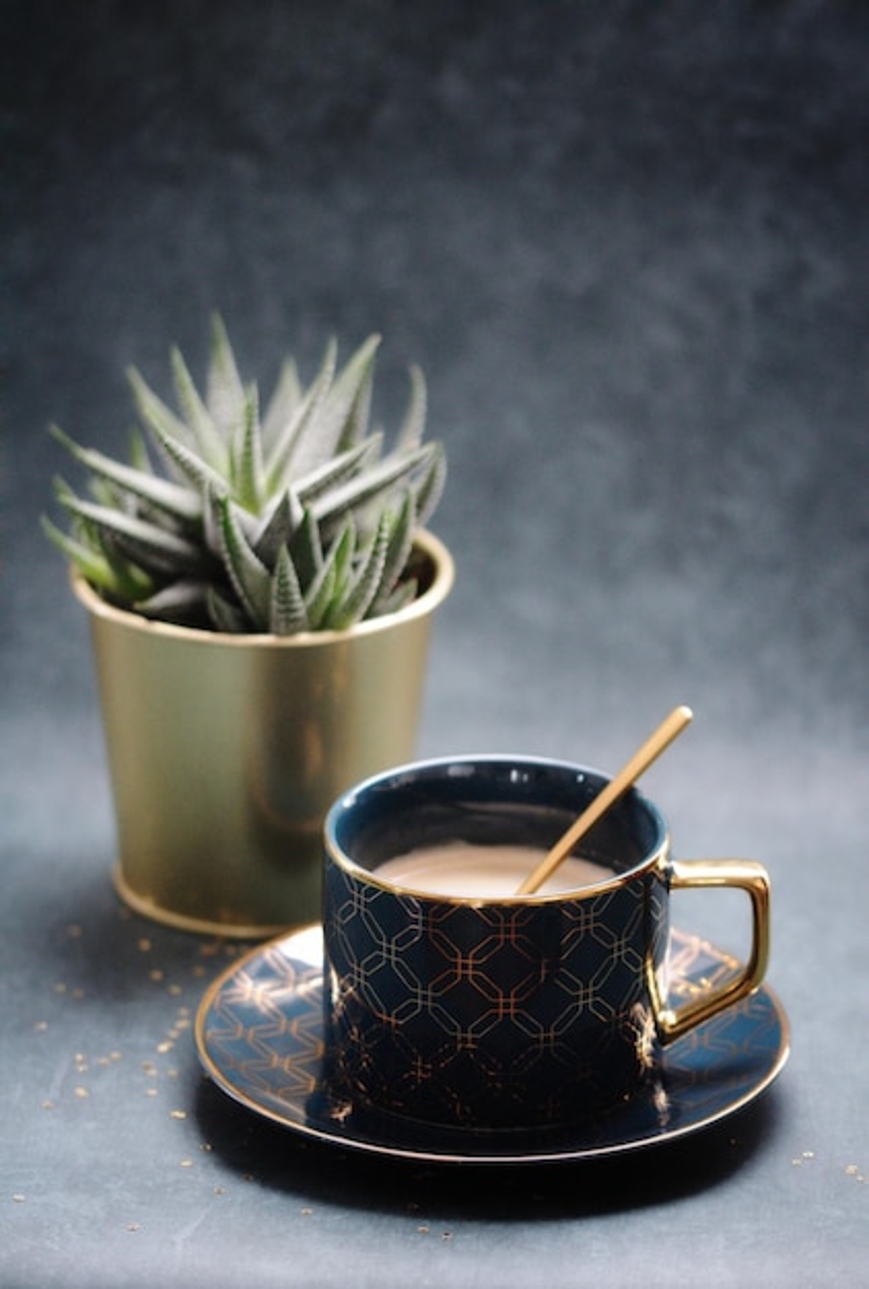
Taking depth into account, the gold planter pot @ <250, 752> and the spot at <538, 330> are 28cm apart.
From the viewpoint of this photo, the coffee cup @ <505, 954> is 80cm away.
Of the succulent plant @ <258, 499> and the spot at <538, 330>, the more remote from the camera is the spot at <538, 330>.
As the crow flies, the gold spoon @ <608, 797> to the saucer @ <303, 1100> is 11cm.
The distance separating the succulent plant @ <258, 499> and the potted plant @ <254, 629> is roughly 4cm.
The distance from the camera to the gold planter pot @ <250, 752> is 92cm.
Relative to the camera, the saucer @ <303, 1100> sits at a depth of 83cm.
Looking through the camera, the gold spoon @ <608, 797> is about 85cm away.
